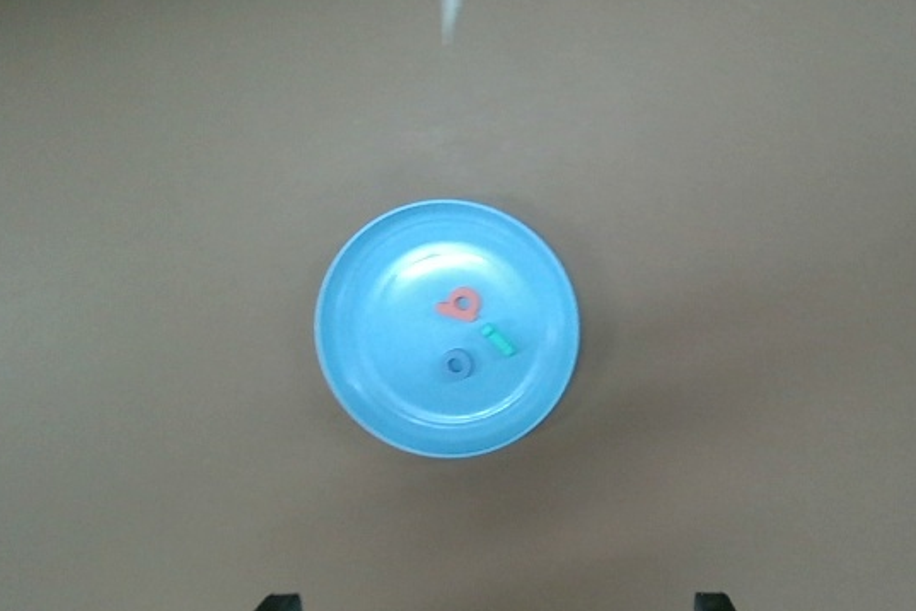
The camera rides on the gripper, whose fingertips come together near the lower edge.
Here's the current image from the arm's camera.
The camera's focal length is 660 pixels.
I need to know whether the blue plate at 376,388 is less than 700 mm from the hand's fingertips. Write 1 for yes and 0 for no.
1
